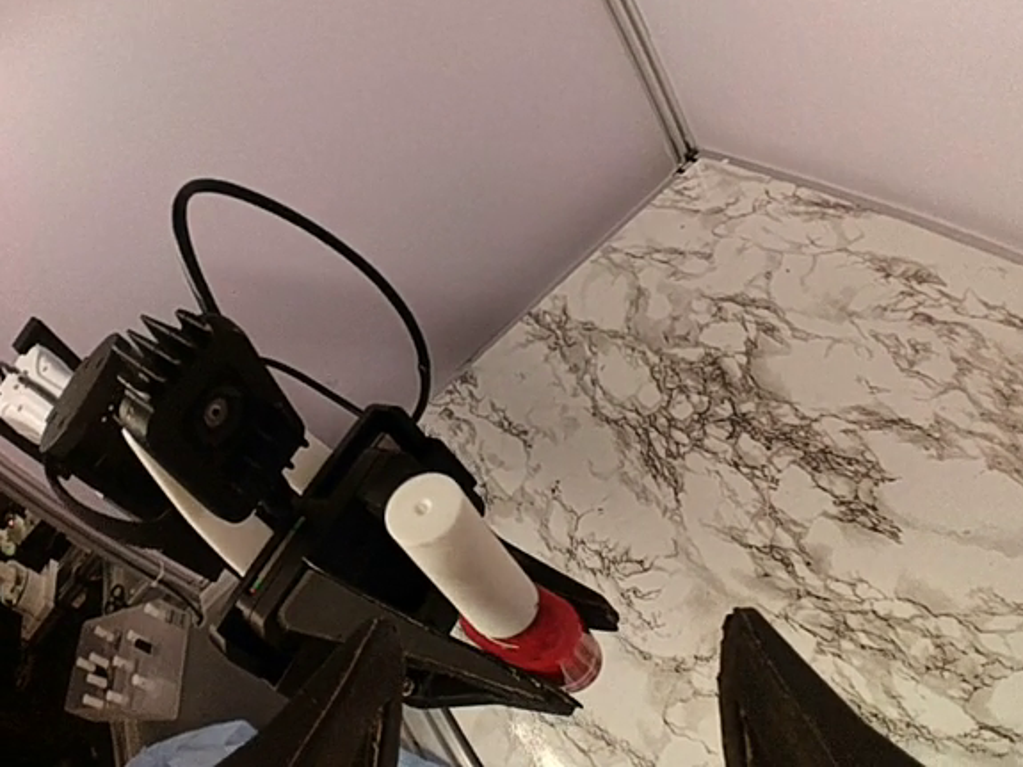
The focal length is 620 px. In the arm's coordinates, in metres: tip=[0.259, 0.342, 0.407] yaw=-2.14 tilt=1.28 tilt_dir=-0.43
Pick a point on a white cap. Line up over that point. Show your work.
White cap: at (436, 525)
Where the gripper would land: (799, 761)
Error right in the image ≈ -0.014 m
Error up in the image ≈ 0.017 m
Image right, in the arm's axes = (cos(yaw), sin(yaw)) = (cos(-2.14), sin(-2.14)) = (-0.539, -0.842)
Image up, in the arm's axes = (-sin(yaw), cos(yaw)) = (0.842, -0.539)
Move = error right × image right + error up × image up = -0.014 × (-0.539, -0.842) + 0.017 × (0.842, -0.539) = (0.022, 0.003) m
Goal = tip + move = (0.259, 0.342) + (0.022, 0.003) = (0.281, 0.345) m
Distance to move = √(0.022² + 0.003²) = 0.022 m
Lined up before moving (within 0.02 m)? 0.022 ≥ 0.02, so no
